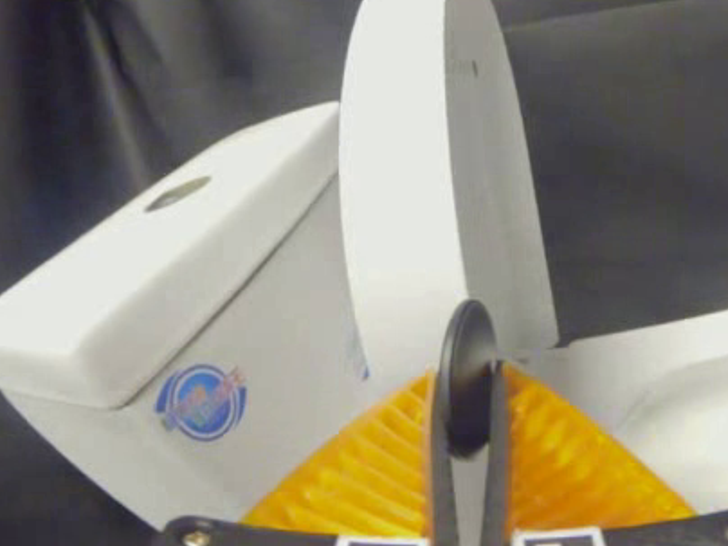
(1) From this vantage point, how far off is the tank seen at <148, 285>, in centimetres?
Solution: 22.7
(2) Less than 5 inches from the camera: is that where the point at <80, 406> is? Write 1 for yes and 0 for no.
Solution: 0
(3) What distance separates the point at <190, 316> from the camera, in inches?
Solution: 9.7
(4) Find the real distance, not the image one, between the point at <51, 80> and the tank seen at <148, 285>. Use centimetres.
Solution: 44.3
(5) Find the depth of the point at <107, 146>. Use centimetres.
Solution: 57.9
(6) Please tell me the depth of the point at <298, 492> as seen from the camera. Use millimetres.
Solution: 103
